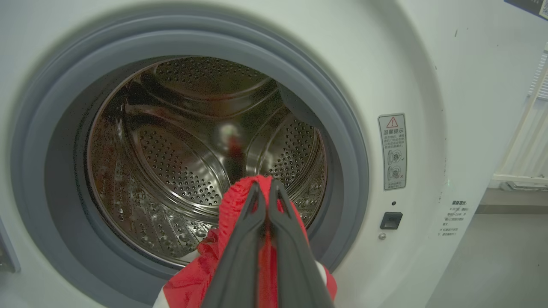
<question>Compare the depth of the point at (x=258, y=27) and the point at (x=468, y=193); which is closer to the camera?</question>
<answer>point at (x=258, y=27)</answer>
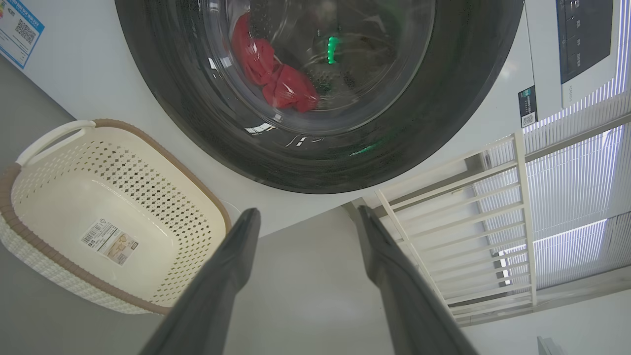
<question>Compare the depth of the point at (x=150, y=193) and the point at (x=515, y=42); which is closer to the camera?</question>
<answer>point at (x=515, y=42)</answer>
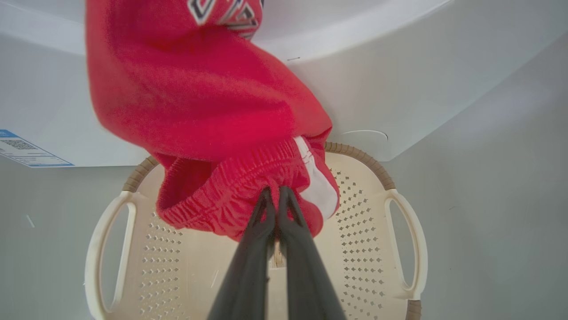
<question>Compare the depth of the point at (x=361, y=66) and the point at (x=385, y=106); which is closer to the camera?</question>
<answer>point at (x=361, y=66)</answer>
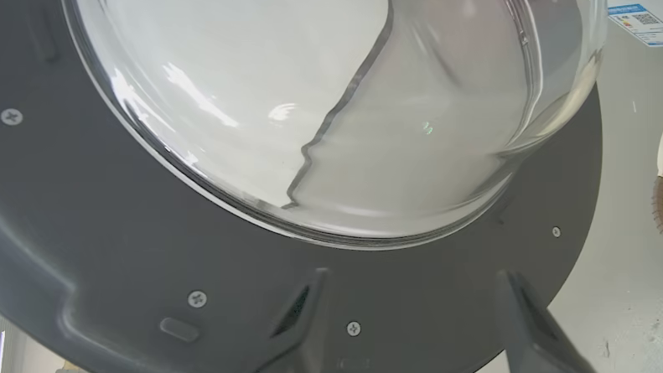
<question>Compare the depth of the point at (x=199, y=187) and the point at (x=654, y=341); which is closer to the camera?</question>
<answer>point at (x=199, y=187)</answer>
